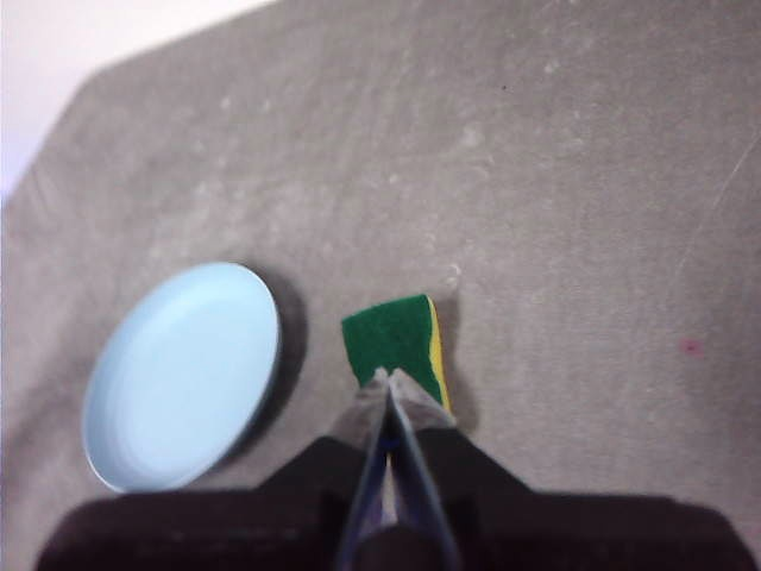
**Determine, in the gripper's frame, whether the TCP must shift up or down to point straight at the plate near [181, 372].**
The gripper should go down.

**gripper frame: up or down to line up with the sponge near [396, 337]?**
Go down.

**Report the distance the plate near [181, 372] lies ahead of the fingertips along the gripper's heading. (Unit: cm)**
The plate near [181, 372] is 29.7 cm ahead.

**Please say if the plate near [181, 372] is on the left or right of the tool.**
Left, no doubt.

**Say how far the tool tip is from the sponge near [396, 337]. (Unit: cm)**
Roughly 22.7 cm.

